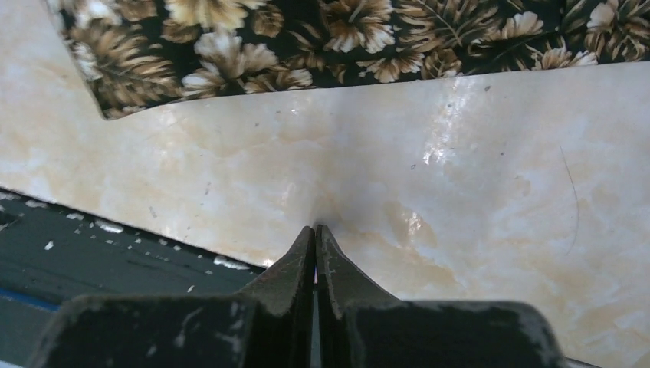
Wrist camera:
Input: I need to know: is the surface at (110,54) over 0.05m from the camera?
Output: yes
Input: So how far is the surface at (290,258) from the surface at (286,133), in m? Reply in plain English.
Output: Approximately 0.057m.
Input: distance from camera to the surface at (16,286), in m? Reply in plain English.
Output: I'd say 0.182m.
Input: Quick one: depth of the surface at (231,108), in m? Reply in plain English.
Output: Depth: 0.137m.
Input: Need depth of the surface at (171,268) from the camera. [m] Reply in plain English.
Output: I'd estimate 0.168m.
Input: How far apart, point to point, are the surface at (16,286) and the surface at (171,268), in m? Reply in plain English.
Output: roughly 0.096m
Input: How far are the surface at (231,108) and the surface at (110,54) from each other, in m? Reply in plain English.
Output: Best guess: 0.046m.
